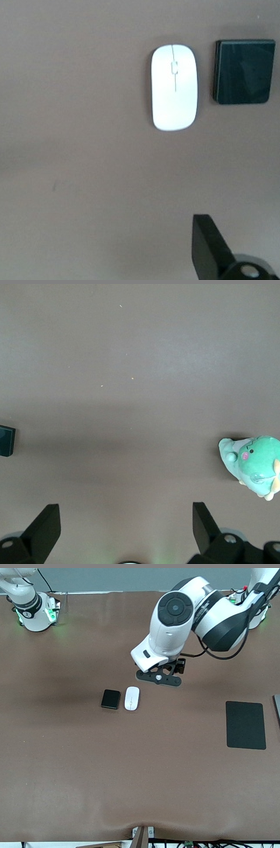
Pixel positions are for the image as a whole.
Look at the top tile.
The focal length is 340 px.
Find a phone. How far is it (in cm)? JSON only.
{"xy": [244, 71], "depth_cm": 43.3}
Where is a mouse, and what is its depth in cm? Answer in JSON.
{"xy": [172, 87], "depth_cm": 41.9}
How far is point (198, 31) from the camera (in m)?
0.43
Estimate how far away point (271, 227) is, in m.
0.52
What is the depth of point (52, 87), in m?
0.44
